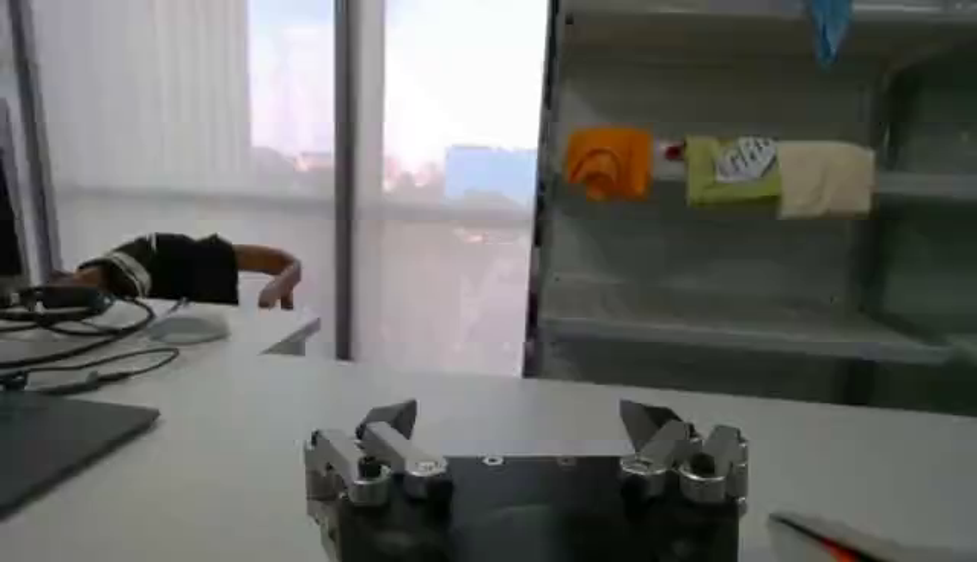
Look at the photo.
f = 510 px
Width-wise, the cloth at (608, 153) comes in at 7.2 in.
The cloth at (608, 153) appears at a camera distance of 42.4 in.
